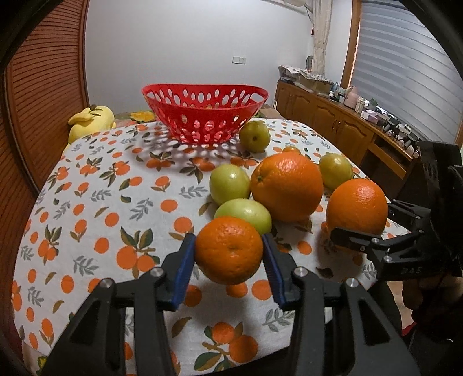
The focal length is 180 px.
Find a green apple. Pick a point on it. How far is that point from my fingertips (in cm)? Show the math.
Where the fingertips would meet: pixel (229, 238), depth ≈ 13.1 cm
Green apple: pixel (249, 210), depth ≈ 15.7 cm
Forward = object depth - fingertip depth = 15.7 - 13.1 = 2.6 cm
Right of the fingertips ≈ 1.8 cm
Down from the fingertips ≈ -1.8 cm
Total distance = √(forward² + right² + down²) = √(2.6² + 1.8² + (-1.8)²) = 3.6 cm
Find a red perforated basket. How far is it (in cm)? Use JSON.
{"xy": [198, 114], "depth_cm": 23.5}
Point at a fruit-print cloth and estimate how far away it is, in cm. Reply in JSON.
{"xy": [119, 202], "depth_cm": 20.2}
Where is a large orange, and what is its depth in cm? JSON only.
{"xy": [286, 183], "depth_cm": 16.1}
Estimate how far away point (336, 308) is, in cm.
6.0
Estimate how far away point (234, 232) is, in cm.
10.4
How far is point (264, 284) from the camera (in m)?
0.153
